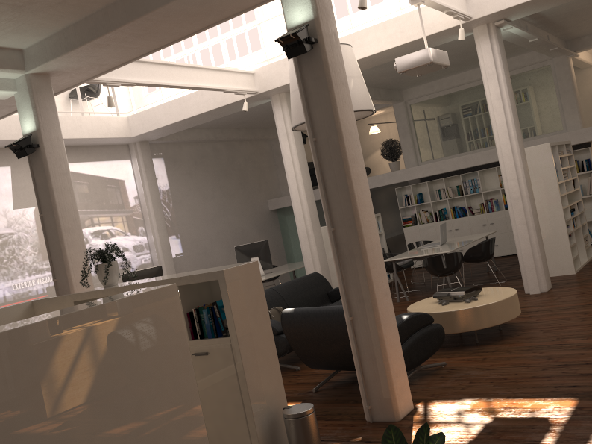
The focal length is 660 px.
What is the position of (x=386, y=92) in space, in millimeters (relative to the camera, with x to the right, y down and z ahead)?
(2603, -3726, 18946)

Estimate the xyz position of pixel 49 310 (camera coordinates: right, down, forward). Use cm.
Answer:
(-288, 103, 778)

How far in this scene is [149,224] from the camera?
17.4 metres

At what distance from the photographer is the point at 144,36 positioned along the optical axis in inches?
347

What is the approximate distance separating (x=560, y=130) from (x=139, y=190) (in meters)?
11.3

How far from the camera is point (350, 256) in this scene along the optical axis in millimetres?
6812

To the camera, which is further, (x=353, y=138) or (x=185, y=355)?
(x=353, y=138)

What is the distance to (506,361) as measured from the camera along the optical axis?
26.5 ft

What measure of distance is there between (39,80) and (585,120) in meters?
17.1

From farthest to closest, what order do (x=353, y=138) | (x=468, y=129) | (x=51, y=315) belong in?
(x=468, y=129) > (x=353, y=138) > (x=51, y=315)

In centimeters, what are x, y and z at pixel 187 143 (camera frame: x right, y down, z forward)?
(-316, -228, 1936)

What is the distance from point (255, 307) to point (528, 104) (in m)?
14.0

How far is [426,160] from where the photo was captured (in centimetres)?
1988

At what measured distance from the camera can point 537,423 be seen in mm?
5927

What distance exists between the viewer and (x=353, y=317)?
688 centimetres

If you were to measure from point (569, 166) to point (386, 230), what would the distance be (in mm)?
11149

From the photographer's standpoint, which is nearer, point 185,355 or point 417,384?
point 185,355

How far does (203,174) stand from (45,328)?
15238 millimetres

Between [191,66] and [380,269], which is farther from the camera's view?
[191,66]

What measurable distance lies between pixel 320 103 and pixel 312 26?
0.78m

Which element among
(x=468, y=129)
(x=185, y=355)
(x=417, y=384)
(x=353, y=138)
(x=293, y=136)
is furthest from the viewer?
(x=468, y=129)

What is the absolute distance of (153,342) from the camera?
5392mm

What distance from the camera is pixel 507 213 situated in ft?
59.2
